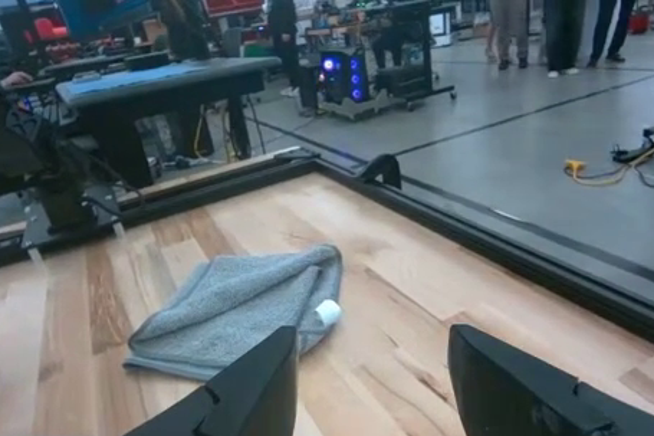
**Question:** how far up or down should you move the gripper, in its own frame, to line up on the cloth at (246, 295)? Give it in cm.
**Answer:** 12.2 cm down

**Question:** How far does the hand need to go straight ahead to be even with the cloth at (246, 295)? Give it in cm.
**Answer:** around 28.8 cm

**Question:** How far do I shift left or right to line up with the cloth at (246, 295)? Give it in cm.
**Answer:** 8.6 cm to the left

